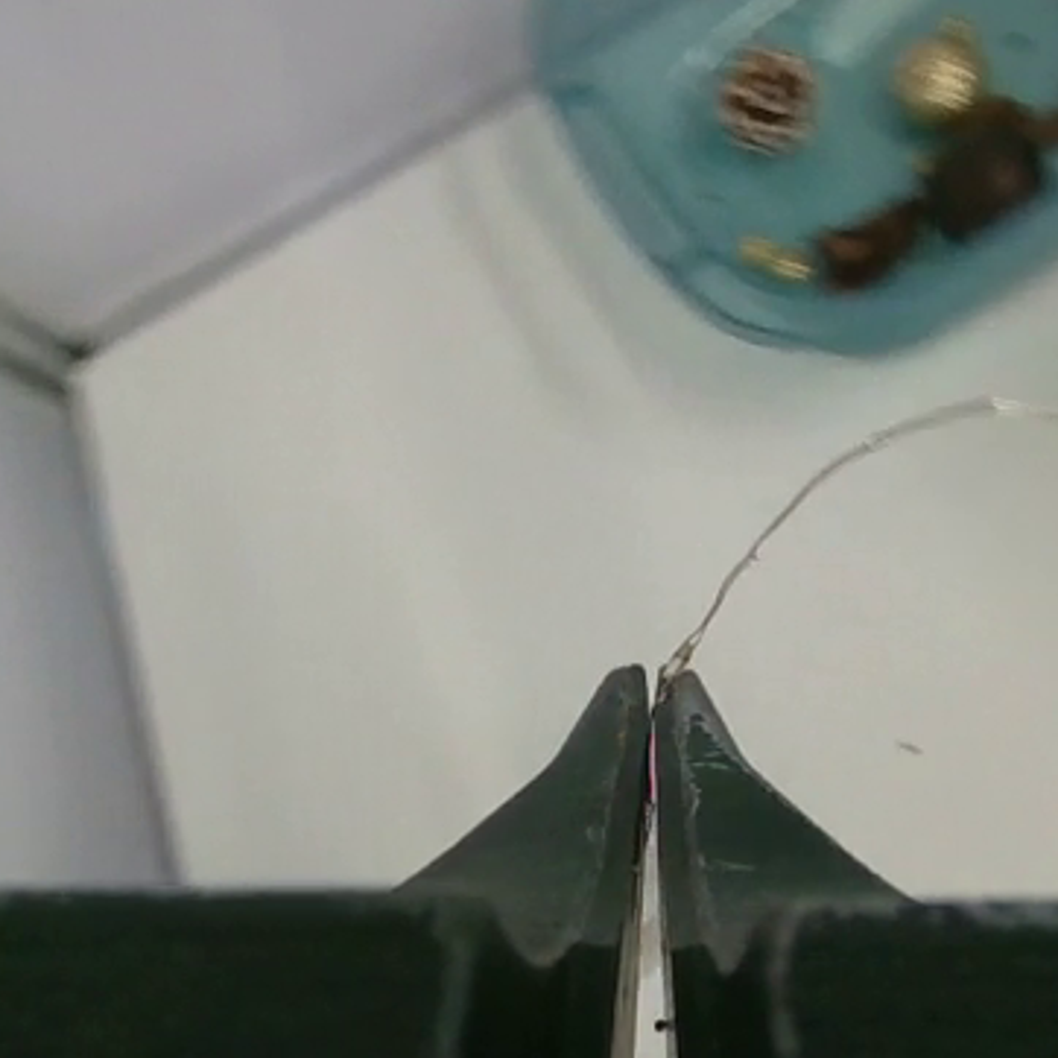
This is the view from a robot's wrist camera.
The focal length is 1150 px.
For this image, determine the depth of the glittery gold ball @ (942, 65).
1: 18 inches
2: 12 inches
1

